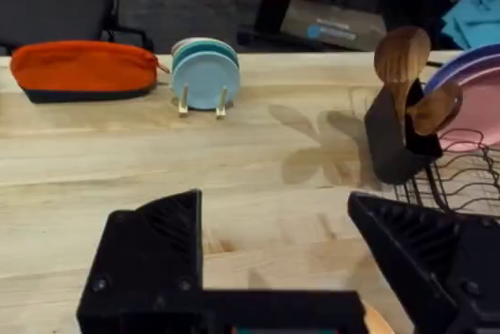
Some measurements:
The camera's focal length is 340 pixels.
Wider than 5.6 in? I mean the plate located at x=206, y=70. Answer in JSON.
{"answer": false}
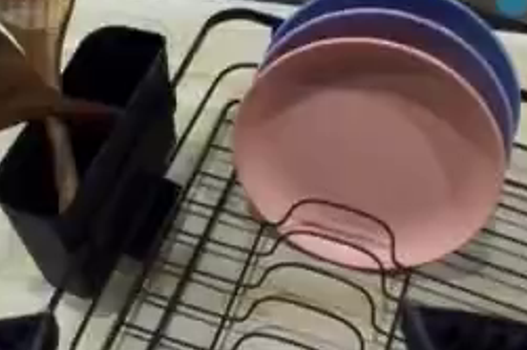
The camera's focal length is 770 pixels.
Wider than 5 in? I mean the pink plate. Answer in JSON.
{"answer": true}
